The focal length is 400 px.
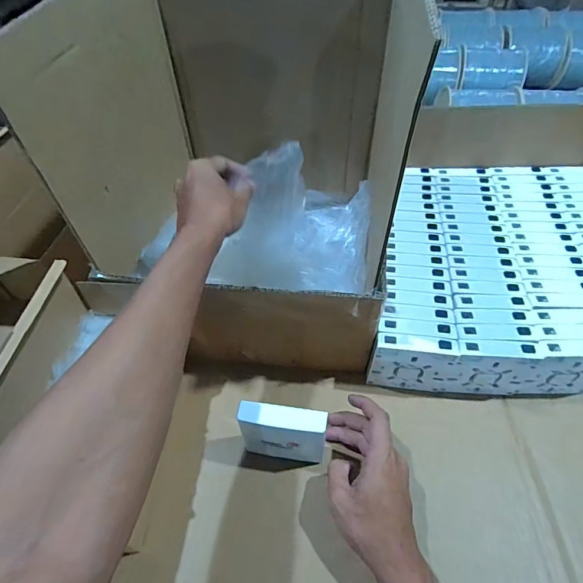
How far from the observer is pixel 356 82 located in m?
0.528

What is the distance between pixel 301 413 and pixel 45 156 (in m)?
0.319

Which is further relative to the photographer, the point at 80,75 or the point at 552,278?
the point at 552,278

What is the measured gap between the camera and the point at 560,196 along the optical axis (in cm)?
58.7

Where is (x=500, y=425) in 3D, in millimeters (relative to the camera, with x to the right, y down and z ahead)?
(244, 157, 471)

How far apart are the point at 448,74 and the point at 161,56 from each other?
2.086 m

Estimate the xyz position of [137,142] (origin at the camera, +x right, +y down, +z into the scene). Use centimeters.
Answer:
(-18.1, -17.5, 46.6)

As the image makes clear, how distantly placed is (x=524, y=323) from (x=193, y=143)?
0.498 meters

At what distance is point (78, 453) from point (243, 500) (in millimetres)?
241

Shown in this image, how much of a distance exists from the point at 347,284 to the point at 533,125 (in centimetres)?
39.2

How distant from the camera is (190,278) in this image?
0.323 m

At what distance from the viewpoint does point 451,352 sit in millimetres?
428

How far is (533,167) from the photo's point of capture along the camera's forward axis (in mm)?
633

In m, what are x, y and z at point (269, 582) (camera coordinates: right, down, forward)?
(-0.021, 0.269, 0.369)

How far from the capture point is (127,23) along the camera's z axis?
412mm

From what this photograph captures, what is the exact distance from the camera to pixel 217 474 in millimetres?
427

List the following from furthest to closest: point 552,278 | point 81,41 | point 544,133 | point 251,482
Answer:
1. point 544,133
2. point 552,278
3. point 251,482
4. point 81,41

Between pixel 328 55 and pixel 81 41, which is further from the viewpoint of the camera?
pixel 328 55

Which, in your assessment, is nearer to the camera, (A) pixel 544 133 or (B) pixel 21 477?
(B) pixel 21 477

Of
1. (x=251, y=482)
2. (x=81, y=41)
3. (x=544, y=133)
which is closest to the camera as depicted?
(x=81, y=41)

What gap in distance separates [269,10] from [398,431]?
50.1cm

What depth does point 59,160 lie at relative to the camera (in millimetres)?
342

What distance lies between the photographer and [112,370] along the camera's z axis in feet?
0.815
